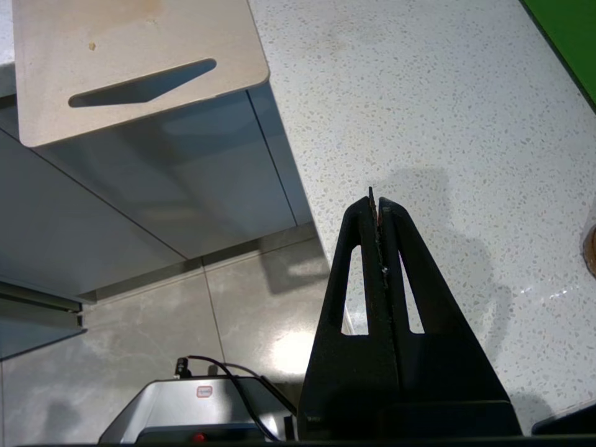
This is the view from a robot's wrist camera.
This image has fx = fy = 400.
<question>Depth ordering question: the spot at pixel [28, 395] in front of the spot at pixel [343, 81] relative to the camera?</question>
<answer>nope</answer>
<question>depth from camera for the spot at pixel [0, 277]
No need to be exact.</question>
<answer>94 centimetres or so.</answer>
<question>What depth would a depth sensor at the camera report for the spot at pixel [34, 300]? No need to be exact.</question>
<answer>I'd estimate 106 centimetres.</answer>
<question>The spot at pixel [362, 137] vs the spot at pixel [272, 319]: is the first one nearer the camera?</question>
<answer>yep</answer>
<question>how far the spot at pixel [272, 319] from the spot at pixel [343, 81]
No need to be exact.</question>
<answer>Roughly 87 centimetres in a straight line.</answer>
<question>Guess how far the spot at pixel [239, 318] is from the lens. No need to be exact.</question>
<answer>Roughly 117 centimetres.</answer>
